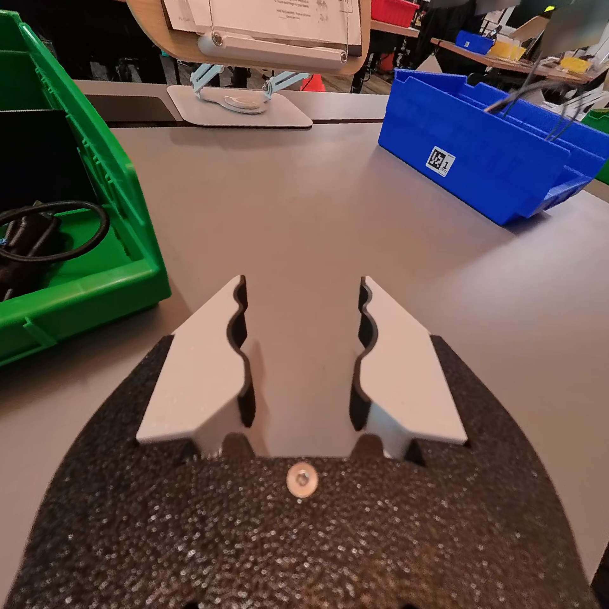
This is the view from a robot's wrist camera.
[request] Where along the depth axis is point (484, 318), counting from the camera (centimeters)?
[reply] 24.8 centimeters
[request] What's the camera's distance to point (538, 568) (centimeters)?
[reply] 4.2 centimeters
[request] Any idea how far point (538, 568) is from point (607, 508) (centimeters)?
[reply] 21.4 centimeters
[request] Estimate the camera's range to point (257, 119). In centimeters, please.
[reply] 43.1 centimeters
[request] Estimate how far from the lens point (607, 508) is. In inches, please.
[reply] 6.4 inches
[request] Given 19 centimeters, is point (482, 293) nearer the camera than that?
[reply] No
